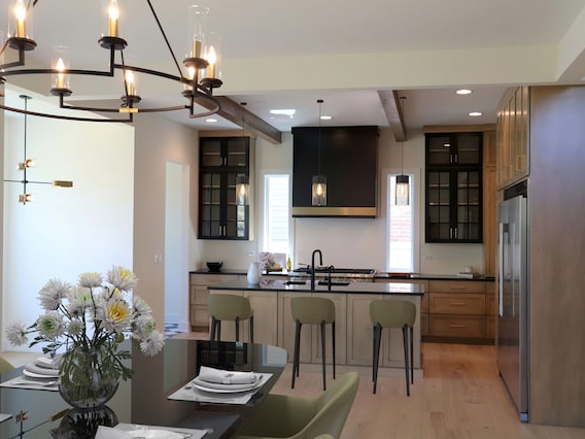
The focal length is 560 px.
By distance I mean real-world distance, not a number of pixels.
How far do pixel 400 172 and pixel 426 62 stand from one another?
3.71m

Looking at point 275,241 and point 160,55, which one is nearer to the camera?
point 160,55

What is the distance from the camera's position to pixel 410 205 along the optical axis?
783cm

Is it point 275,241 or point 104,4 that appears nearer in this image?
point 104,4

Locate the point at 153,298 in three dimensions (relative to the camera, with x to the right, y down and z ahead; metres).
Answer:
(-1.63, 0.93, 6.67)

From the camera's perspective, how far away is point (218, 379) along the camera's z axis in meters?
2.33

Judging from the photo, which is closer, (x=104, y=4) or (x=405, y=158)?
(x=104, y=4)

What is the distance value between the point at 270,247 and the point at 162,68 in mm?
4125

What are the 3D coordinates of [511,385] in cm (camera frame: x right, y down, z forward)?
(183, 139, 469)

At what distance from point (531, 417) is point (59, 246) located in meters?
5.18

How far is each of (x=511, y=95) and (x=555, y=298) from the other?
1912mm

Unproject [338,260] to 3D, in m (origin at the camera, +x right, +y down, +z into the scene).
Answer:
(0.65, 0.58, 8.01)

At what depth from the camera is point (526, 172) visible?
4.28 meters

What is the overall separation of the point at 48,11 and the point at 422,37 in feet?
7.88

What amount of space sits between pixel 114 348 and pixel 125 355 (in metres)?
0.04

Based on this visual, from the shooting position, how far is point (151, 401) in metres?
2.15

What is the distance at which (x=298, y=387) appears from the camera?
5.12m

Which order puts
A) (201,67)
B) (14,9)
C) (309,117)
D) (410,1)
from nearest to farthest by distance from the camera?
(14,9), (201,67), (410,1), (309,117)

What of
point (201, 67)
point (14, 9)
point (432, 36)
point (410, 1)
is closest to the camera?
point (14, 9)

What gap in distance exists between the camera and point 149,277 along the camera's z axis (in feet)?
21.5

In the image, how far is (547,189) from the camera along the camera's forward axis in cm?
418

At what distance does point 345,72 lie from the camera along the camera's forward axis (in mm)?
4295

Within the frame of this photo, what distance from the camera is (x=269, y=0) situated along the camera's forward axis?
3202mm
